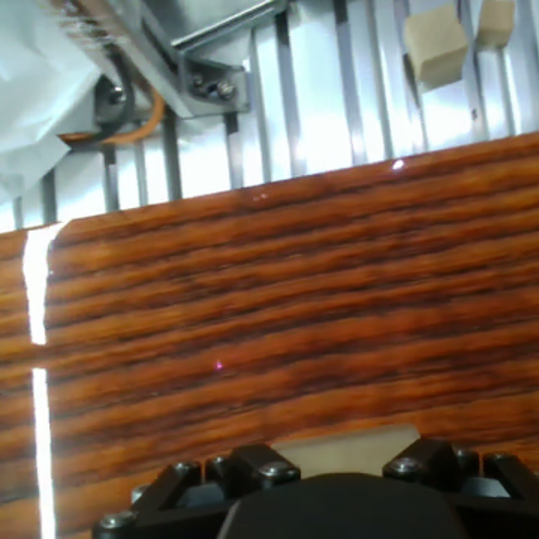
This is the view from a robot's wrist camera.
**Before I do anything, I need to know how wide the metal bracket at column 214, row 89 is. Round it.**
Around 4 centimeters

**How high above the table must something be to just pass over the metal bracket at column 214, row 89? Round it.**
Around 2 centimeters

